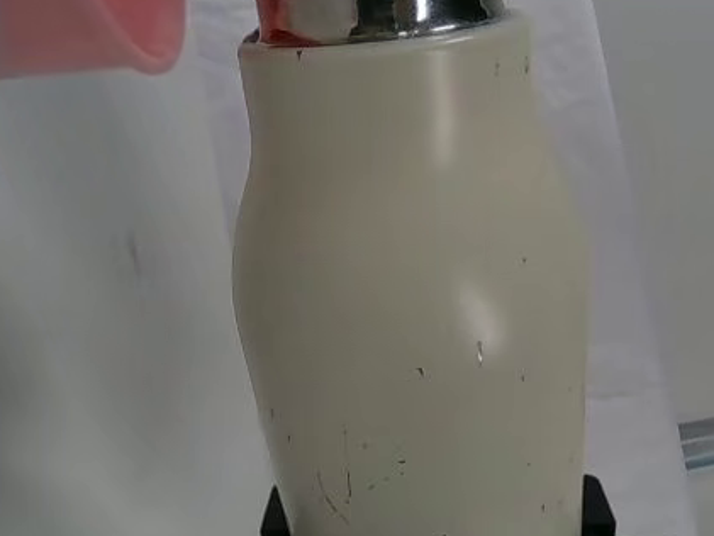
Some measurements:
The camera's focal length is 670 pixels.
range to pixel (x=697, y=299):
678 millimeters
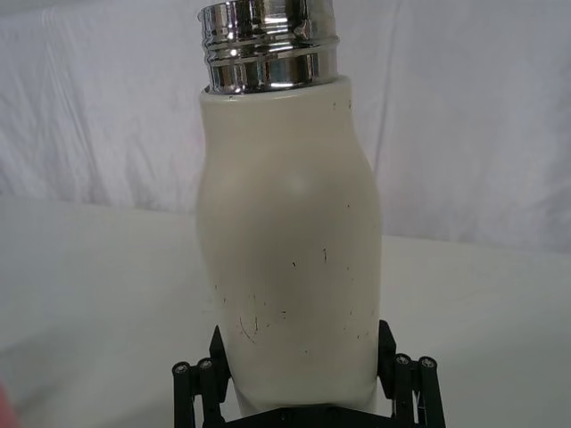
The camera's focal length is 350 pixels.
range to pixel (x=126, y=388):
264 millimeters
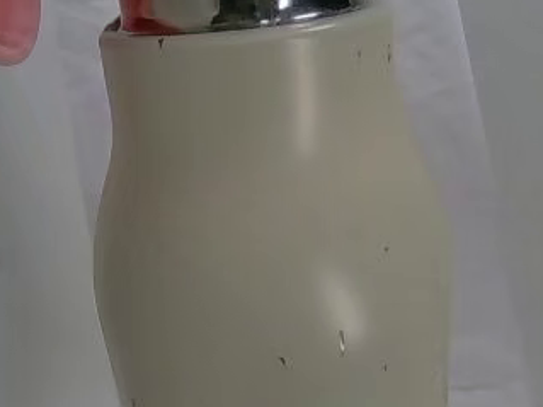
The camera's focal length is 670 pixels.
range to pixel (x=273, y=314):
108 millimeters
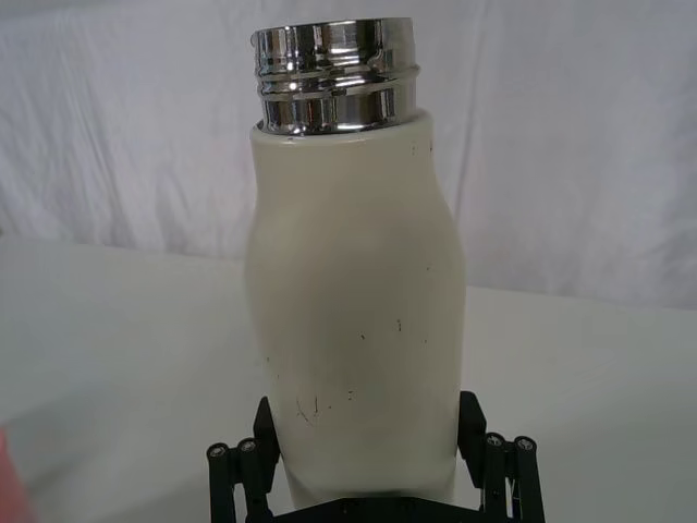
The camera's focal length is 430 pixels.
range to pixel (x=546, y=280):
464 millimeters
